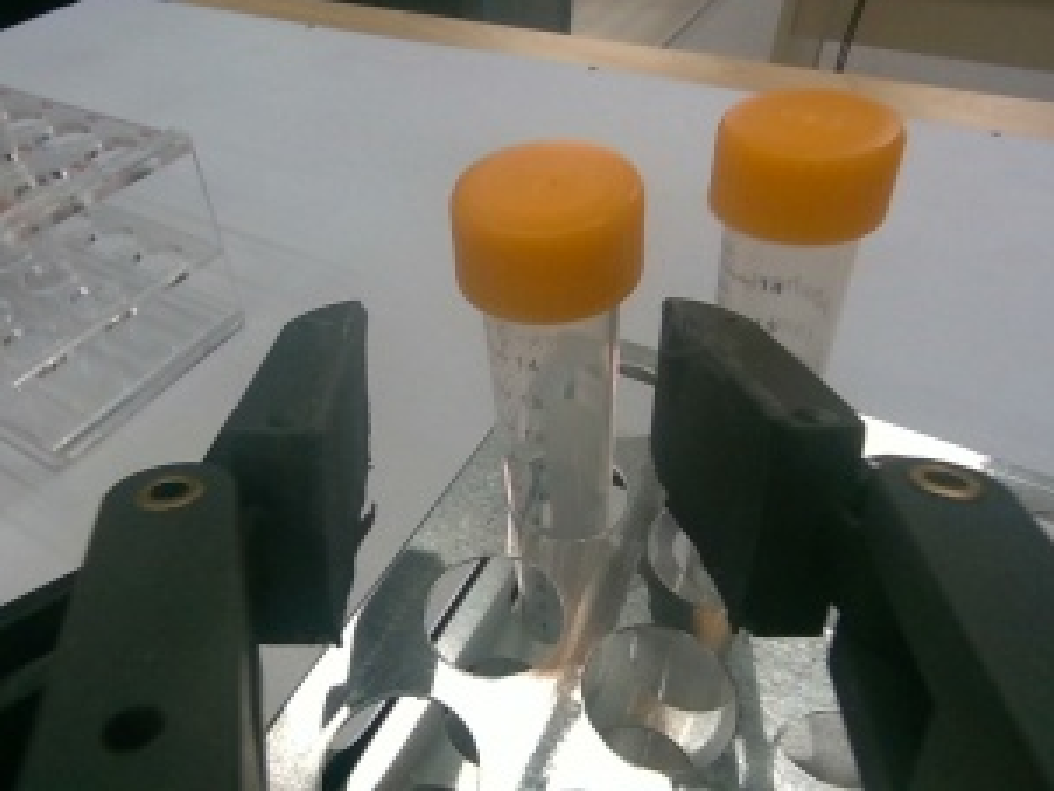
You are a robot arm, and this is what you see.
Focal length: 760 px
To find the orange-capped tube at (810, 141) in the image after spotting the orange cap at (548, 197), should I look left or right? Right
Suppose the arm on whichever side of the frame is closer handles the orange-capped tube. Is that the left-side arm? No
